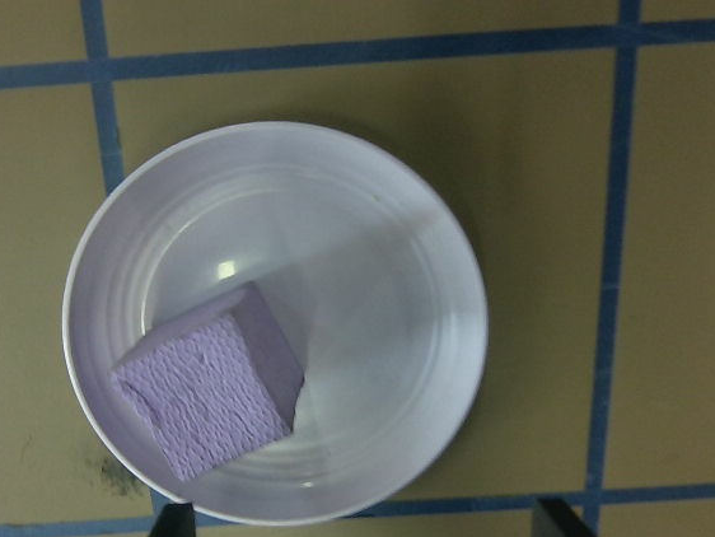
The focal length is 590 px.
If this photo were rotated a quarter turn anticlockwise, which part would the purple block located at (209,393) end up in, top or bottom?
=> bottom
If this photo were mirrored left to right, would the purple block located at (209,393) end up on the right half?
=> yes
